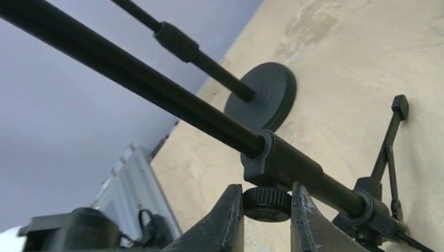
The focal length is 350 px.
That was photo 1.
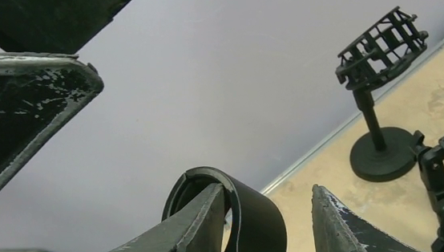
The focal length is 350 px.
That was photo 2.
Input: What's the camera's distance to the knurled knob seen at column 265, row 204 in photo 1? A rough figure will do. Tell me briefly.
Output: I'd say 13 cm.
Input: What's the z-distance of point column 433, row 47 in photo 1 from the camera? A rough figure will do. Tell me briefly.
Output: Its depth is about 28 cm.
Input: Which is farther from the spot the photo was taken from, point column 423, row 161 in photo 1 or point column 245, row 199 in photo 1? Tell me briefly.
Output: Point column 423, row 161 in photo 1, it's more distant.
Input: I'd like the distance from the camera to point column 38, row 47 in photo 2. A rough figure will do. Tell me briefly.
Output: Estimated at 21 cm.
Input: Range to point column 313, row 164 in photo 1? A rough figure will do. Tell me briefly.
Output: Its depth is about 16 cm.
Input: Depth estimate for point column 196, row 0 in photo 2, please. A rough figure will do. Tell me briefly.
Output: 53 cm.
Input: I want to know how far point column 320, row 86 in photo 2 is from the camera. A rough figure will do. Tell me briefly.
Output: Roughly 66 cm from the viewpoint.
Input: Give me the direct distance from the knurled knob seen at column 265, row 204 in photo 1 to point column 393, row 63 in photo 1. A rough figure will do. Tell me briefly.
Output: Estimated: 25 cm.
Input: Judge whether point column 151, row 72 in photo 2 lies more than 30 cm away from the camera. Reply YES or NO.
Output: YES.
